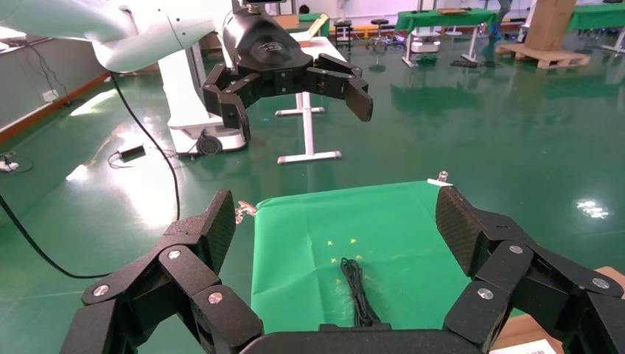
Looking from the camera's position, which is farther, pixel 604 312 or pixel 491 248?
pixel 491 248

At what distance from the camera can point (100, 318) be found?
0.076m

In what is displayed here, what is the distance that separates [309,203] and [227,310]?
85.7 centimetres

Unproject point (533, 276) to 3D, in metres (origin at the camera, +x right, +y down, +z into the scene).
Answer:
(0.066, 0.029, 0.095)

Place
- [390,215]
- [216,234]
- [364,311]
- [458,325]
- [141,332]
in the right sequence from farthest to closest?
[390,215], [364,311], [216,234], [141,332], [458,325]

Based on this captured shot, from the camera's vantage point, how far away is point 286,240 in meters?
0.809

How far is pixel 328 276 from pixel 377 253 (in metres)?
0.139

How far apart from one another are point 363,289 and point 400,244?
0.556 feet

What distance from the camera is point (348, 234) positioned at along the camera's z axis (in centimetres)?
82.4

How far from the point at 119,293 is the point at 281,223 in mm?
786

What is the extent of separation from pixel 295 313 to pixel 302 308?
0.017 m

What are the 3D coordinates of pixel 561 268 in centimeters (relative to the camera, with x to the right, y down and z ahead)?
(7.2, 2.6, 9.3)

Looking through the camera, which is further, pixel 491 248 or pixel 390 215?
pixel 390 215

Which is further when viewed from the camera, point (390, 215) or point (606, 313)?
point (390, 215)

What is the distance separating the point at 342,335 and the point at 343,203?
87.2 centimetres

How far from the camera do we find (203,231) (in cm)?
11.2

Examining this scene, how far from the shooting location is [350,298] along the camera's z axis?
2.176 ft

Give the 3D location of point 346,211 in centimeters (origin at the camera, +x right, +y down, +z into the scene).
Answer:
(9.0, 8.6, 90.1)

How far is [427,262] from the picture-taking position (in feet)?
2.428

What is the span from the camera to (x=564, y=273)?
0.297 feet

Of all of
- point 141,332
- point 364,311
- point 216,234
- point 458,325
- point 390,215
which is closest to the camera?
point 458,325

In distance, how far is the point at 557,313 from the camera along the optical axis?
9.2 cm

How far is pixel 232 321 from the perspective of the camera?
75mm
